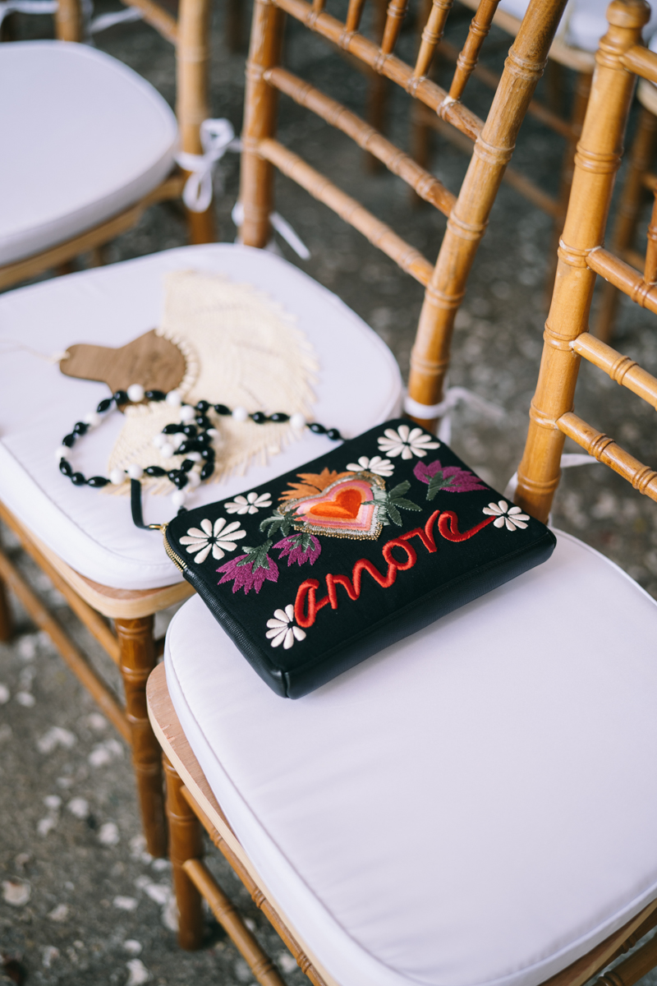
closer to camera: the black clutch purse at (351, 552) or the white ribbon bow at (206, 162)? The nearer one is the black clutch purse.
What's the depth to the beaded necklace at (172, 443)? Maybe 93.3 centimeters.
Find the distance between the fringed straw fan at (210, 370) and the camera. The camera is 99.5 centimeters from the fringed straw fan at (210, 370).
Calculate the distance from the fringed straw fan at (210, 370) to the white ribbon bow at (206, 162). Roughly 31.8 centimeters in a straight line.
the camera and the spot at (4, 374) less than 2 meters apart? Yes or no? yes
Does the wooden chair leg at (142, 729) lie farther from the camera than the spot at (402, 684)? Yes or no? yes
